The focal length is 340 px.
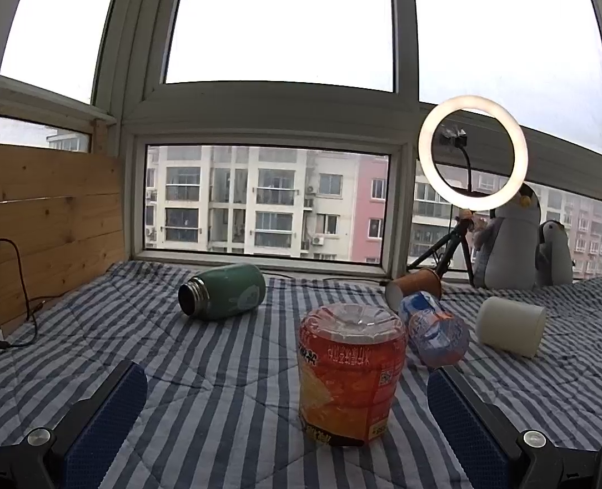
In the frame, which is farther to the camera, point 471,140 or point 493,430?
point 471,140

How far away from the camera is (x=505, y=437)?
2.52 inches

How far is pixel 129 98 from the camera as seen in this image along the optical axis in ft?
2.467

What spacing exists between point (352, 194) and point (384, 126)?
0.643 feet

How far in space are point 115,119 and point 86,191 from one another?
23.4 cm

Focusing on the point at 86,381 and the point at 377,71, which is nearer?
the point at 86,381

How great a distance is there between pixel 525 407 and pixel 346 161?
71.0 cm

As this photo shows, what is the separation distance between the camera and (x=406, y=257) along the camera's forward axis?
0.848 metres

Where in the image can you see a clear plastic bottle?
(436,337)

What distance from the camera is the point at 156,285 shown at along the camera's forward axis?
609 millimetres

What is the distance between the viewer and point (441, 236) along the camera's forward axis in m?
0.867

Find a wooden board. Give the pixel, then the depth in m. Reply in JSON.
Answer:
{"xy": [50, 229], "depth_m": 0.503}

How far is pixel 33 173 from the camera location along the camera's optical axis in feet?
1.453

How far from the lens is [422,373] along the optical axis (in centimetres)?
36.2

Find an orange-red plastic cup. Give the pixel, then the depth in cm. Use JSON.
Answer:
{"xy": [349, 376], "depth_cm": 22.6}

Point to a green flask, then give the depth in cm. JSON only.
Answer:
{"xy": [225, 296], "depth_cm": 47.5}

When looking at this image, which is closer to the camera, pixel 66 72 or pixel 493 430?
pixel 493 430

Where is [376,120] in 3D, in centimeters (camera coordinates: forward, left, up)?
(77.6, -18.4, 29.9)

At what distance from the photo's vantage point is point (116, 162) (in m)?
0.743

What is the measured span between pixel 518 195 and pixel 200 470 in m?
0.885

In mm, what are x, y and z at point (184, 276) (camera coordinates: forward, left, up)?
(657, 234, -63)
